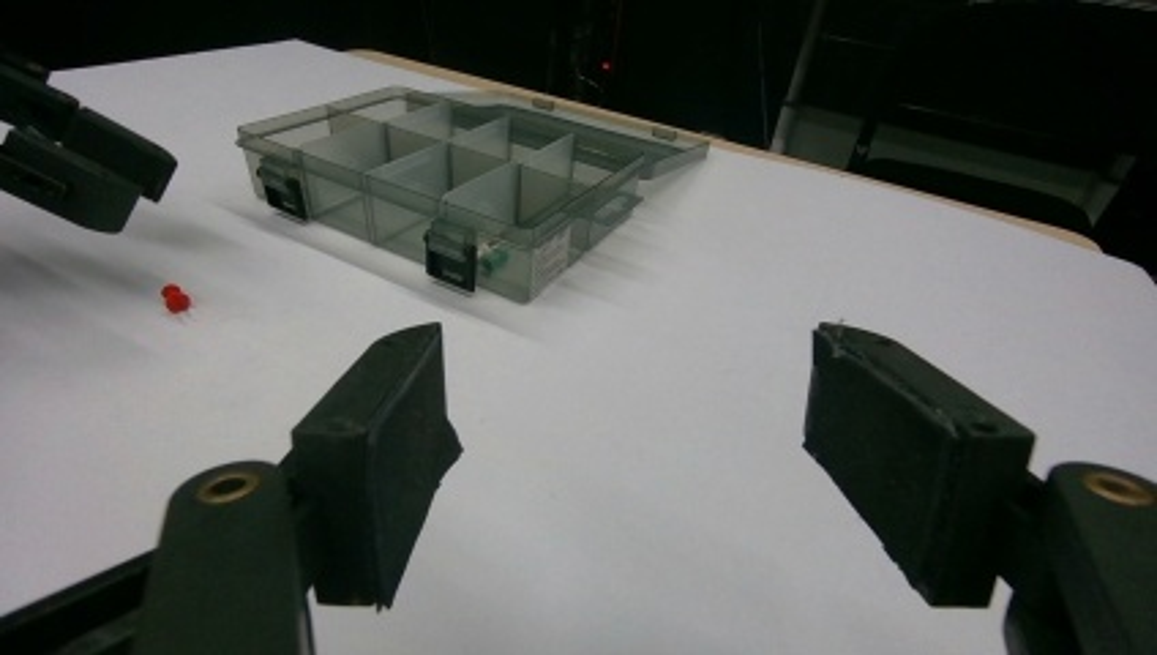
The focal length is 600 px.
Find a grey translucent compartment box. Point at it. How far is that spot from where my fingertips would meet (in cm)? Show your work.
Where the fingertips would meet: at (624, 361), depth ≈ 11.2 cm
Grey translucent compartment box: at (478, 181), depth ≈ 30.2 cm
Ahead = object depth - fingertip depth = 30.2 - 11.2 = 19.0 cm
Right of the fingertips ≈ -5.9 cm
Down from the fingertips ≈ -8.0 cm
Straight-line distance = sqrt(ahead^2 + right^2 + down^2) = sqrt(19.0^2 + (-5.9)^2 + (-8.0)^2) = 21.4 cm
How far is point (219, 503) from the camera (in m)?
0.059
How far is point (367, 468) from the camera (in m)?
0.064
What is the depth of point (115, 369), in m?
0.227
